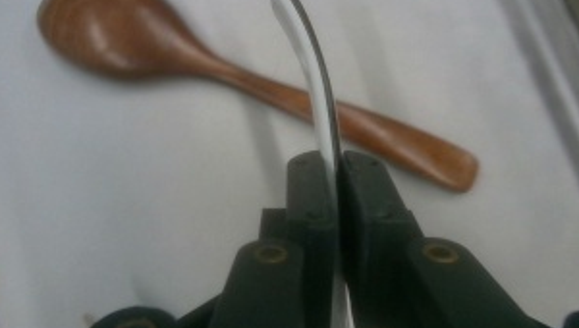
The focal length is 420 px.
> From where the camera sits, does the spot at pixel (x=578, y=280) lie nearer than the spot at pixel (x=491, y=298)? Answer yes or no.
no
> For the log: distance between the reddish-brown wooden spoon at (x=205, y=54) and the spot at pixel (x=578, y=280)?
16.1 cm
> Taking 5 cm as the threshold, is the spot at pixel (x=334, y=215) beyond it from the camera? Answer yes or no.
yes
